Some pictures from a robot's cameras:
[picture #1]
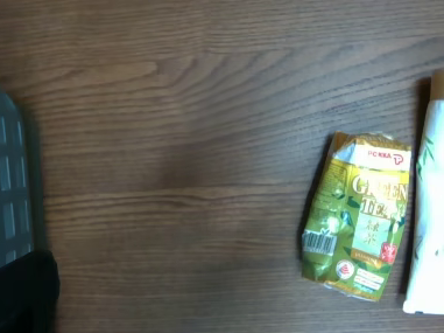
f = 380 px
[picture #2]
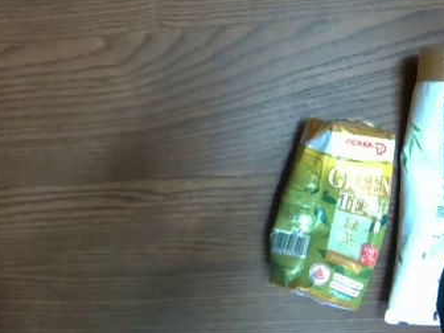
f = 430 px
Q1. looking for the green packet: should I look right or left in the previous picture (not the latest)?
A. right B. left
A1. A.

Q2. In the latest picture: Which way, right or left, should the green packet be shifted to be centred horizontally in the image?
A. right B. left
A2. B.

